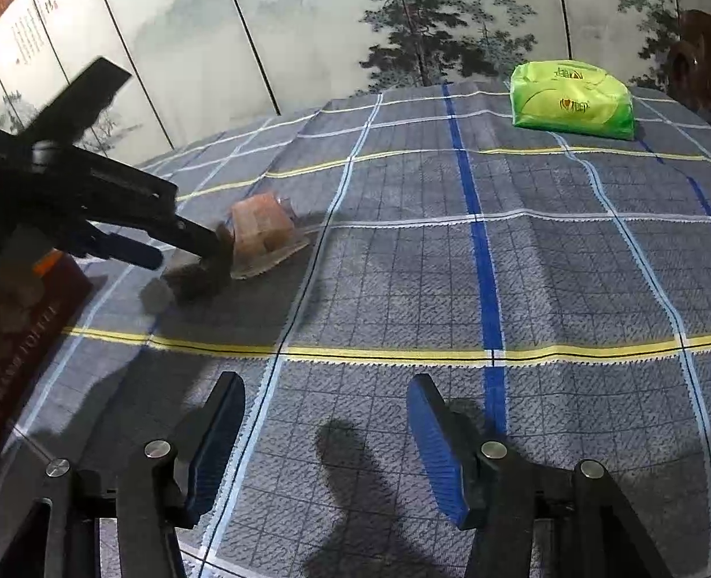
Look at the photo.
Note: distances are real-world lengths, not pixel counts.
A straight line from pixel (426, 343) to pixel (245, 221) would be 17 centimetres long.
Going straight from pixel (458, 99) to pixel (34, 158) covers 48 centimetres.
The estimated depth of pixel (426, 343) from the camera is 16 centimetres.
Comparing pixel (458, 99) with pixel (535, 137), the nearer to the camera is pixel (535, 137).
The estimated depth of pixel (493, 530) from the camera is 5 centimetres.
